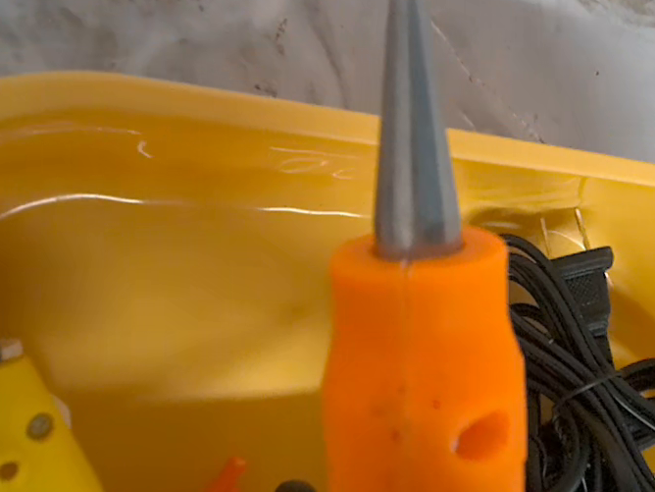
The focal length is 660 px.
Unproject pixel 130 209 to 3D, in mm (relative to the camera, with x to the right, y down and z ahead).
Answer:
(-45, -9, 169)

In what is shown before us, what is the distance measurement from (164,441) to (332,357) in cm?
12.2

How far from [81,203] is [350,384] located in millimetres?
116

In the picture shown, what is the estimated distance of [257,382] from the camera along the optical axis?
18.7 cm

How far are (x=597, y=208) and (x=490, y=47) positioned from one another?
0.062 metres

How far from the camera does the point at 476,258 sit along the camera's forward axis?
64 millimetres

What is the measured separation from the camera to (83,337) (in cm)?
17.0

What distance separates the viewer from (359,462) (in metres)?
0.067

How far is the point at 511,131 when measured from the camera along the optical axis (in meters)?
0.218

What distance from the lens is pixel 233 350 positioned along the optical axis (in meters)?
0.184

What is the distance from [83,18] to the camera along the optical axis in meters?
0.168

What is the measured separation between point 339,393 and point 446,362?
11 mm

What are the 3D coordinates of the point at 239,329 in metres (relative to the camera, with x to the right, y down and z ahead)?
(-0.021, 0.020, 0.184)

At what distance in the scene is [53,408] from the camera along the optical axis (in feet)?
0.409

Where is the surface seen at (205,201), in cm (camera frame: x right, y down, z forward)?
(-2.9, -1.1, 17.5)

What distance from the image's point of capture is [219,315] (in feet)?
0.595
